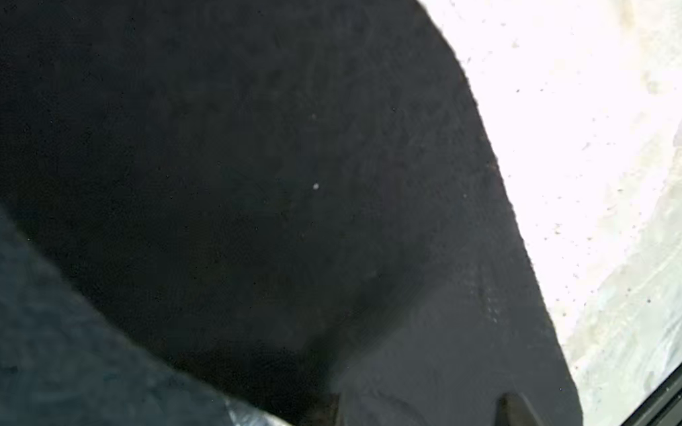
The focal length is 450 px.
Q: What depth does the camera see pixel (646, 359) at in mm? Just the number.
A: 197
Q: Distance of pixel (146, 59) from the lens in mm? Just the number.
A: 76
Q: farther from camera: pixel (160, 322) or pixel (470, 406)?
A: pixel (470, 406)
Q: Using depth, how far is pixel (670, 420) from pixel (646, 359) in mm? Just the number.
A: 67
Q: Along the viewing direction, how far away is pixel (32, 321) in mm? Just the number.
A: 85
